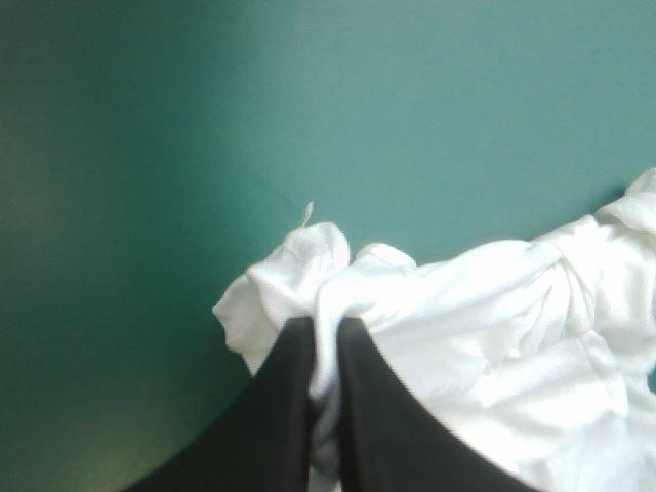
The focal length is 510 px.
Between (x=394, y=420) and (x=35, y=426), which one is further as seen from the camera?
(x=35, y=426)

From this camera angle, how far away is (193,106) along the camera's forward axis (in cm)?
32.6

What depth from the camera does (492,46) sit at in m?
0.338

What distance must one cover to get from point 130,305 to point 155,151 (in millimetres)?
96

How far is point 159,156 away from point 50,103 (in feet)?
0.261

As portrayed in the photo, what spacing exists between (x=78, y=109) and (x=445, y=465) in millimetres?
328

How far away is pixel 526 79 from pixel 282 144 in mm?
164

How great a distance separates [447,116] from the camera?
326mm

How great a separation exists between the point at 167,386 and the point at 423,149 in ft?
0.683

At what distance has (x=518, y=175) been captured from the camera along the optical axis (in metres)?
0.318

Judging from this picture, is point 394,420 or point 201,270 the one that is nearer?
point 394,420

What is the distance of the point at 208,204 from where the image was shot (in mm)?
311

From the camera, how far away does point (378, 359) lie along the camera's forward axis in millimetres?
95

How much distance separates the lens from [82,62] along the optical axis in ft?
1.092

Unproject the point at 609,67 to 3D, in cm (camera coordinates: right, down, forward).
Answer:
(18.6, -10.1, 33.5)

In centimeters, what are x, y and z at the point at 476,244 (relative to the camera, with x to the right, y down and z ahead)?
(9.2, 1.4, 30.7)

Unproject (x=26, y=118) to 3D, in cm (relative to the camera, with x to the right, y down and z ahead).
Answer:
(-18.8, -6.5, 32.3)

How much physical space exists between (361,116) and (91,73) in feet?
0.579

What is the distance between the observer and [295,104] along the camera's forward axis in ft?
1.072

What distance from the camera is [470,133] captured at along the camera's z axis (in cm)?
32.4

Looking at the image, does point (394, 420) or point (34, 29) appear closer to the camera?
point (394, 420)
